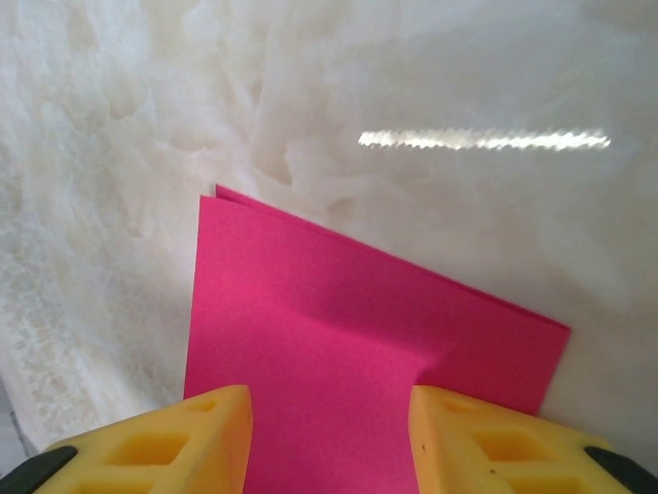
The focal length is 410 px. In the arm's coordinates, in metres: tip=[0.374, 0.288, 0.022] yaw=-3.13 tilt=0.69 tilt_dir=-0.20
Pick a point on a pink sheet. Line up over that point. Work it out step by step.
Pink sheet: at (309, 316)
Spot straight below the gripper: (355, 384)
Gap right in the image ≈ -0.014 m
Gap up in the image ≈ 0.015 m
Image right, in the arm's axes = (cos(yaw), sin(yaw)) = (cos(-3.13), sin(-3.13)) = (-1.000, -0.012)
Image up, in the arm's axes = (-sin(yaw), cos(yaw)) = (0.012, -1.000)
Move = gap right × image right + gap up × image up = -0.014 × (-1.000, -0.012) + 0.015 × (0.012, -1.000) = (0.014, -0.015) m
New position = tip + move = (0.374, 0.288) + (0.014, -0.015) = (0.388, 0.273) m
Length of the move = √(0.014² + (-0.015)²) = 0.021 m
Already lined up (within 0.02 m)? 0.021 ≥ 0.02, so no
